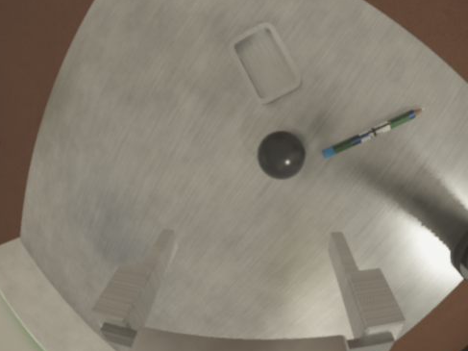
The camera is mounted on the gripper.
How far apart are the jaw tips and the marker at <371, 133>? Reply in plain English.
The distance from the fingertips to the marker at <371, 133> is 0.203m.

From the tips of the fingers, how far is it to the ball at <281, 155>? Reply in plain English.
Measured at the fingertips, my distance to the ball at <281, 155> is 0.123m.

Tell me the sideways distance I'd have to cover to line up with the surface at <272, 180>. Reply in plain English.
Lining my fingers up with the surface at <272, 180> takes a sideways move of 0.017m right.

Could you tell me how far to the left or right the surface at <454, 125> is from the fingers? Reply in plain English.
The lateral shift required before the jaws line up with the surface at <454, 125> is 0.253m right.

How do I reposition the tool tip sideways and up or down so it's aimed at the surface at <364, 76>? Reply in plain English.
Relative to where the gripper currently aims, the surface at <364, 76> lies 0.130m right and 0.106m up.

